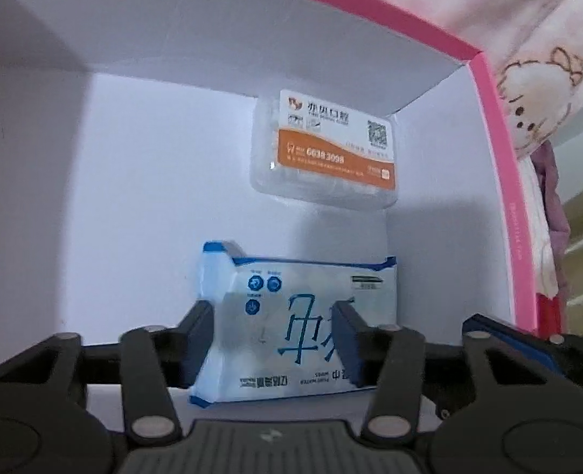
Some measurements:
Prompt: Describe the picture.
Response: A black gripper is over a white, pink-rimmed box holding a blue-and-white pack and a small translucent white case with orange print.

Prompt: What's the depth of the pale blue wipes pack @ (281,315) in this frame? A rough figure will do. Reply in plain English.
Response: Depth: 0.20m.

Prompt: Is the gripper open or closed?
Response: The gripper is open.

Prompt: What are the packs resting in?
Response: A white box with a pink rim

